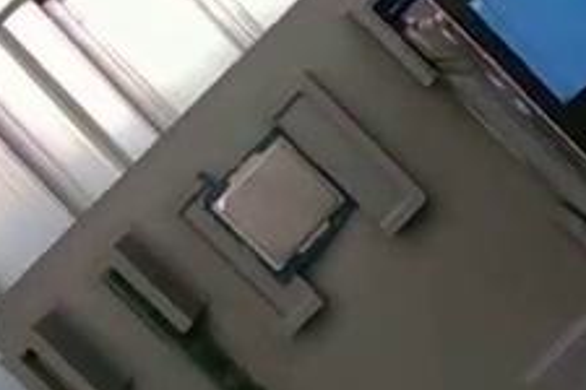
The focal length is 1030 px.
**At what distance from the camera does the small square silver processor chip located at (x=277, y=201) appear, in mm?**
332 mm

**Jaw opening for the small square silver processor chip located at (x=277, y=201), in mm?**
34 mm

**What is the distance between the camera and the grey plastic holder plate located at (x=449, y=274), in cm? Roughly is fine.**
34 cm

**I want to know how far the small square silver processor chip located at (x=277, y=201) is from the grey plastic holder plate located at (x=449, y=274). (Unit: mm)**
62 mm

